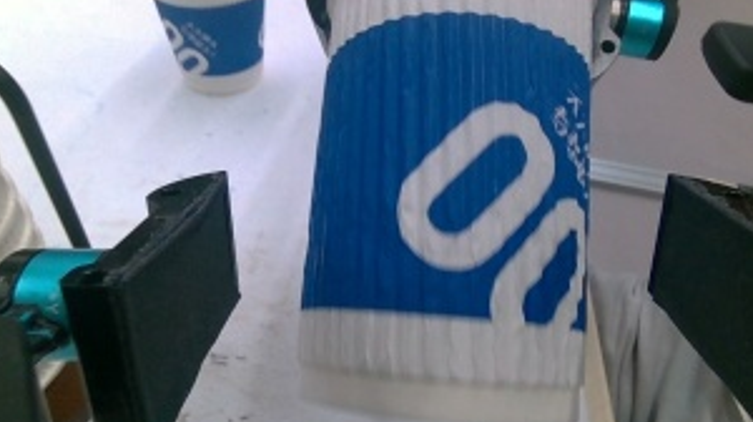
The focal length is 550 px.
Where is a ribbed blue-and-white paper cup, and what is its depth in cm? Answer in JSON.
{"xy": [443, 292], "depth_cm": 8.1}
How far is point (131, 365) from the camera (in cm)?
6.8
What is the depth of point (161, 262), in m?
0.075
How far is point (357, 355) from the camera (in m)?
0.082
